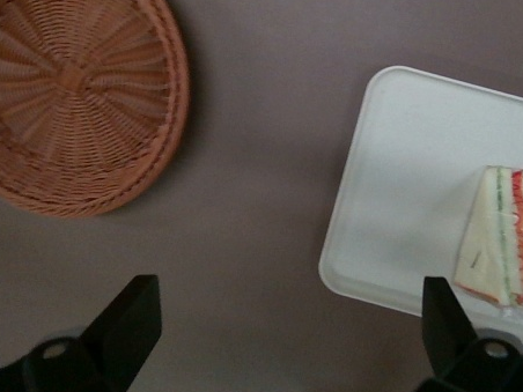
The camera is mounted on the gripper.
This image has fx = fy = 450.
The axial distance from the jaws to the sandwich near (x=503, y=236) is 26.1 cm.
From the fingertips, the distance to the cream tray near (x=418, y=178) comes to 34.6 cm.
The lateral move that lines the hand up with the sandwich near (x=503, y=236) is 18.5 cm to the right.
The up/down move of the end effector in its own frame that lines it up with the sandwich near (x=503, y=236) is 8.9 cm down.
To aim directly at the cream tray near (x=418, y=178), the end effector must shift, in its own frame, down.
